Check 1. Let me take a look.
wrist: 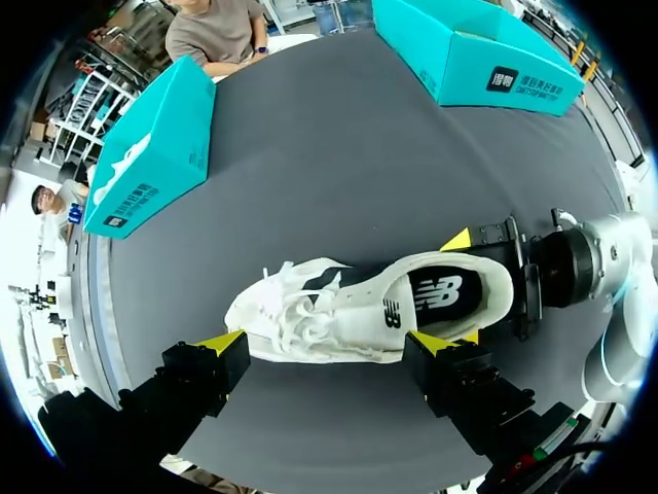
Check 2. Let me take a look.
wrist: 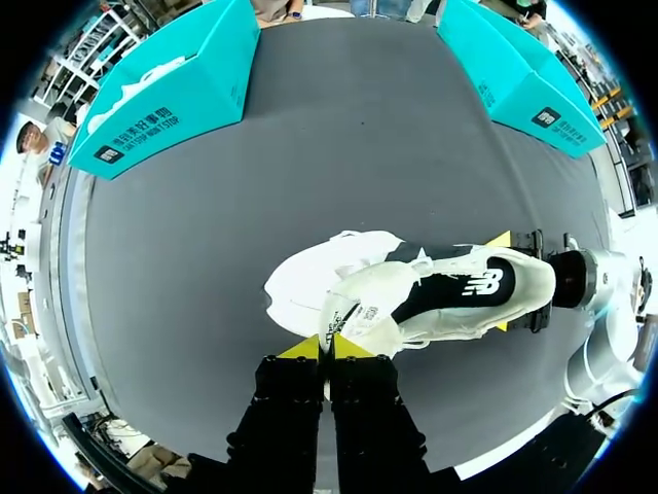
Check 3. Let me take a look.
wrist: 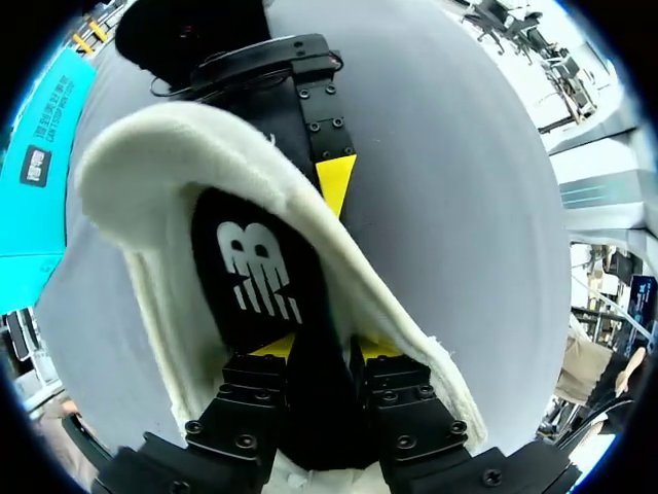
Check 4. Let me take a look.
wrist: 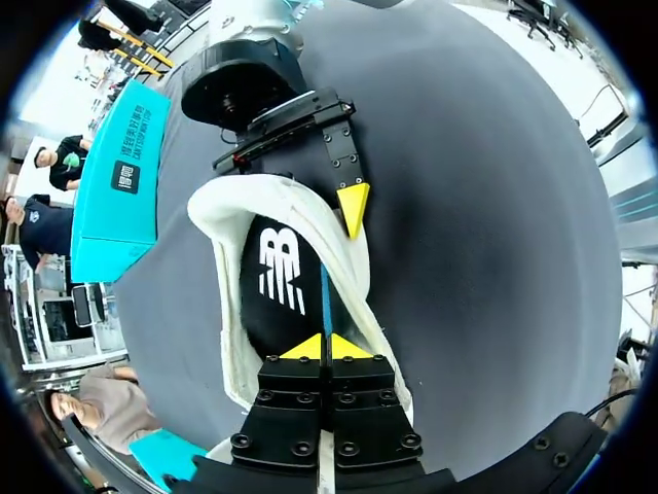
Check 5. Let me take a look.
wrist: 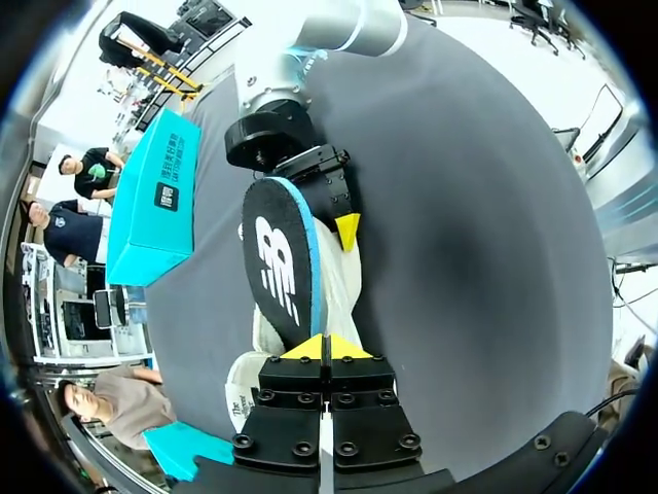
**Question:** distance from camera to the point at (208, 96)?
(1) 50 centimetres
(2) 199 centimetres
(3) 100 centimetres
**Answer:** (1)

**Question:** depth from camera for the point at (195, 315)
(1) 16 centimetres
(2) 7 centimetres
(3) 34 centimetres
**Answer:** (3)

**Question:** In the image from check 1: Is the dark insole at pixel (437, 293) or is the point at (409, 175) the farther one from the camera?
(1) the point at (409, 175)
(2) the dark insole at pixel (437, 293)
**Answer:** (1)

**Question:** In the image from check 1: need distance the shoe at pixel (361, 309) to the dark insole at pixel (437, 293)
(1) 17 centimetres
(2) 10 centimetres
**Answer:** (2)

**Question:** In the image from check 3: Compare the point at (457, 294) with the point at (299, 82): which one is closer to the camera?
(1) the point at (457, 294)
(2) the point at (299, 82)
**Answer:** (2)

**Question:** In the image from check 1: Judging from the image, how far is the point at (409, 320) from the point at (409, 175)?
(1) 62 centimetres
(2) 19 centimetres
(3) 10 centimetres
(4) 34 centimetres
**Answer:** (2)

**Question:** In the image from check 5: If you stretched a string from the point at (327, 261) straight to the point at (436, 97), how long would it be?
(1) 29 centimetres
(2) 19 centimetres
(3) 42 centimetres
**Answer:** (1)

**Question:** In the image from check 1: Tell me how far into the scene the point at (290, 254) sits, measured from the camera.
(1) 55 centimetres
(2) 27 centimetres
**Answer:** (2)

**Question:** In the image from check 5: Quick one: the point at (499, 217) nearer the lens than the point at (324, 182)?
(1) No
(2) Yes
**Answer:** (2)

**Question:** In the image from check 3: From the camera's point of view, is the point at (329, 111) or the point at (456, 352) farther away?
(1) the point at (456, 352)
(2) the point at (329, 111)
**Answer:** (1)

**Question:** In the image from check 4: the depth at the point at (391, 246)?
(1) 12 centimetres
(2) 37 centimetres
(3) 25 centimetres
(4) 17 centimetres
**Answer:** (4)

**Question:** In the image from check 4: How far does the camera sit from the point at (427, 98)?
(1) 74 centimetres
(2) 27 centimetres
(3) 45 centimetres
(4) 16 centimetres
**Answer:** (4)

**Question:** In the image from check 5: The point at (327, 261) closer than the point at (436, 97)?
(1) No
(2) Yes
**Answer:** (2)

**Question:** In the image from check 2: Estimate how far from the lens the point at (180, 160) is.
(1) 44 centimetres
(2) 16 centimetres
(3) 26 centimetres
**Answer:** (3)

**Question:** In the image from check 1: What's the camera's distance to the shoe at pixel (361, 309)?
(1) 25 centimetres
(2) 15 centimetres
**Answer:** (2)

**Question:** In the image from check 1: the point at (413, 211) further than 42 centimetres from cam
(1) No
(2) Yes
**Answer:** (1)

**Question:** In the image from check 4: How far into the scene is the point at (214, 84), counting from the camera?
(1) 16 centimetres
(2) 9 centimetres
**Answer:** (2)

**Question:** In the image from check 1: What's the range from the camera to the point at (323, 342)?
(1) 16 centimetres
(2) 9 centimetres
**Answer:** (1)

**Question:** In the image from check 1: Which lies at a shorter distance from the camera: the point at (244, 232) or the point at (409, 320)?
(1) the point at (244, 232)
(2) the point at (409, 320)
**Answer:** (2)

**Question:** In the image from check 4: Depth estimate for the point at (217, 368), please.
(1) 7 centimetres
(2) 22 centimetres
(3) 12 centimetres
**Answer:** (2)

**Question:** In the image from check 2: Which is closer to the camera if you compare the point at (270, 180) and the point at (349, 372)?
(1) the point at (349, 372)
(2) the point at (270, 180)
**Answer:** (1)

